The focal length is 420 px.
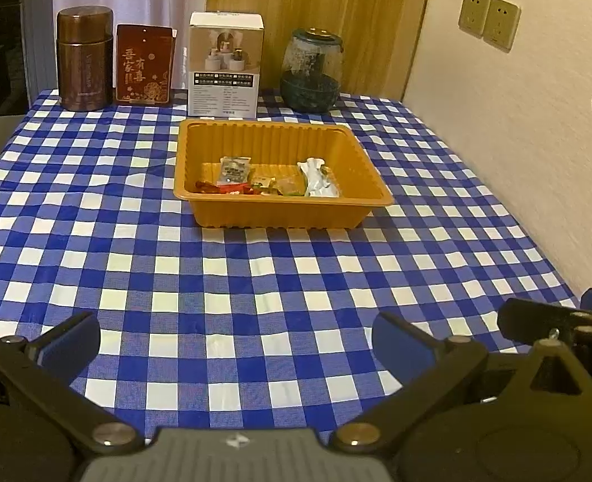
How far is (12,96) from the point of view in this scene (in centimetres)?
80.4

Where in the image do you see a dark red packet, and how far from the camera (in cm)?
(143, 64), 70.3 cm

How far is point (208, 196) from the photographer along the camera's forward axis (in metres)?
0.47

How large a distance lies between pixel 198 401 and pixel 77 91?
0.63 meters

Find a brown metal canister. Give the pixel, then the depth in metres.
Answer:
[84,59], 0.644 metres

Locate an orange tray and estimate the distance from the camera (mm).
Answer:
(282, 209), 516 mm

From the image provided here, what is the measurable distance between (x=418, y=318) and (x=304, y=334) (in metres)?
0.14

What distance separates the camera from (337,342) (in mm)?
425

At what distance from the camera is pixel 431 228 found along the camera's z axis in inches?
24.19

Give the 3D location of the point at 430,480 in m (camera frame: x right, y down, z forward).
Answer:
(0.021, 0.035, 0.051)

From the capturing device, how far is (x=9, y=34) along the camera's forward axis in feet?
2.31

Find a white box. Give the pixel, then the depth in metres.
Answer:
(227,67), 0.715 metres

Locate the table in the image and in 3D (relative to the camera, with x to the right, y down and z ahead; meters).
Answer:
(248, 284), at (-0.053, 0.049, 0.468)

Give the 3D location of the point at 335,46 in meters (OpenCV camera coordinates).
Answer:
(0.088, -0.385, 0.768)

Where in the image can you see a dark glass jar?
(312, 71)

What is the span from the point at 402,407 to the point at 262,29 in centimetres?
73.6

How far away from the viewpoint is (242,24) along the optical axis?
67.8cm

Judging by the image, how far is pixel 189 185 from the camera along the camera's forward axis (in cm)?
51.8

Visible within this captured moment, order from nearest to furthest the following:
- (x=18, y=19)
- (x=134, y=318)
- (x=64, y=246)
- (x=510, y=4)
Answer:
(x=134, y=318), (x=64, y=246), (x=510, y=4), (x=18, y=19)

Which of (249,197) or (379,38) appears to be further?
(379,38)

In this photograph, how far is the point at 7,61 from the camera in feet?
2.45

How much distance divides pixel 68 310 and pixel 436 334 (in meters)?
0.40

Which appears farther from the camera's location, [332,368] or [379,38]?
[379,38]
